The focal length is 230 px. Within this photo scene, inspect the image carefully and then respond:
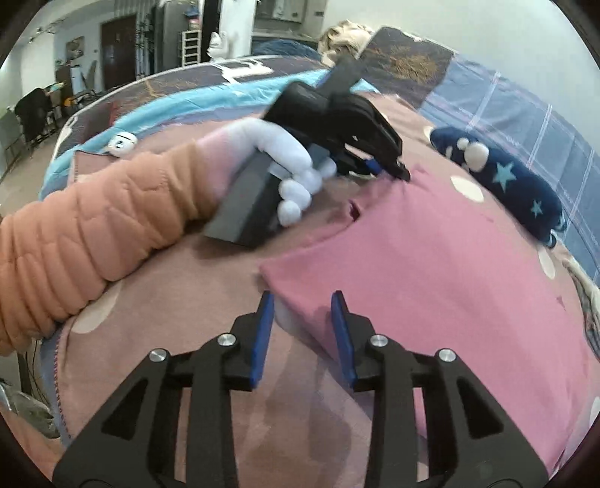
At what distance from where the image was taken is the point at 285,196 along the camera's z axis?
164 mm

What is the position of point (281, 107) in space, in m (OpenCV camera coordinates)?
(-0.014, -0.095, 0.148)

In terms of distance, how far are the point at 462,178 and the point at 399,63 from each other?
0.954 metres

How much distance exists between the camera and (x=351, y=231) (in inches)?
6.75

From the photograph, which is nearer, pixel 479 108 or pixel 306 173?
pixel 306 173

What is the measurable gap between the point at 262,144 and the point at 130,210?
104 millimetres

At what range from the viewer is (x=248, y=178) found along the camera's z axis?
15.7 cm

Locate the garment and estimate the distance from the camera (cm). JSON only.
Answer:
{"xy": [431, 270], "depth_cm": 15.9}

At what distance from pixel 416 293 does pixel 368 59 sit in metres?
1.275

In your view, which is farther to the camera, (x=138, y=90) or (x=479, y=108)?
(x=479, y=108)

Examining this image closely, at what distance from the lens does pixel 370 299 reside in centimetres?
14.0

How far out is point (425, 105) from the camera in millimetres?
789

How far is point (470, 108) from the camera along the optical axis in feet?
2.230

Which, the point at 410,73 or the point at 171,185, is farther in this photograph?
the point at 410,73

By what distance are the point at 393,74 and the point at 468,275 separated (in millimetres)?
1140

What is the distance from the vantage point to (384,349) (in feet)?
0.229

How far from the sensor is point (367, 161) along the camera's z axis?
0.801 feet

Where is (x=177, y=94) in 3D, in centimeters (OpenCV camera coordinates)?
(-26.3, -30.8, 37.1)
